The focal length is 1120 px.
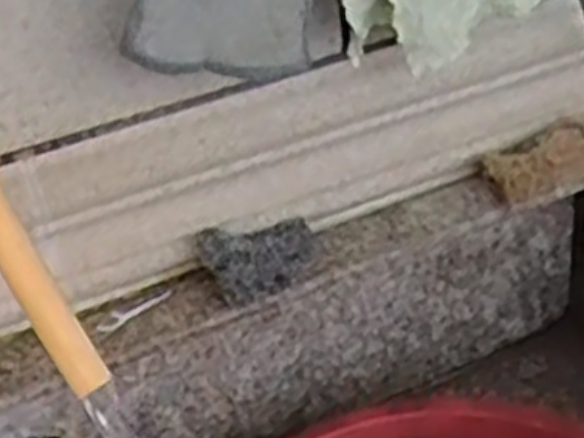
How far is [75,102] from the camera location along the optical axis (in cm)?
78.9

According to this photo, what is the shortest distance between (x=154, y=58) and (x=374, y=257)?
10.51 inches

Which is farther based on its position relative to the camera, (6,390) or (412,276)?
(412,276)

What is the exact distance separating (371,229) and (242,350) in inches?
5.86

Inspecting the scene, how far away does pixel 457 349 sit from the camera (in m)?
1.060

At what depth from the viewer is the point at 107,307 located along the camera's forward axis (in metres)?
0.879

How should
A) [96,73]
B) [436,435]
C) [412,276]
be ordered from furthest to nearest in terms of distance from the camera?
1. [412,276]
2. [436,435]
3. [96,73]

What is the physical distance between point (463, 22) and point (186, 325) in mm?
305

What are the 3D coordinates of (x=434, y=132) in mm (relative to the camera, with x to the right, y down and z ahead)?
(117, -71, 927)

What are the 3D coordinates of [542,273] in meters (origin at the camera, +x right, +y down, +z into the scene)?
(0.235, 0.051, 1.055)

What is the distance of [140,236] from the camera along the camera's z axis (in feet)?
2.834

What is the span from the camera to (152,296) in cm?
90.2

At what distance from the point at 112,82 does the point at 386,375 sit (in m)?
0.399

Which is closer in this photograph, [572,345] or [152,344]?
[152,344]

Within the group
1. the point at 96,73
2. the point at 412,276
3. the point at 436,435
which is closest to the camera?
the point at 96,73

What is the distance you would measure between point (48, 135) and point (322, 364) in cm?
33.8

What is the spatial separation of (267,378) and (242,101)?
0.257m

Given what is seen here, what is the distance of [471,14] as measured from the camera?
0.820 metres

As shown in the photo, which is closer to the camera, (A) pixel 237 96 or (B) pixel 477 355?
(A) pixel 237 96

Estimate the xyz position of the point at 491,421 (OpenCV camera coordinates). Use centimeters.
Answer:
(15.2, 15.4, 85.2)

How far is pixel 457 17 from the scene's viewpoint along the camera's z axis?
2.674ft

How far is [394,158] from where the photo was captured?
92.5 cm

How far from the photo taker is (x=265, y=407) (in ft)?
3.237
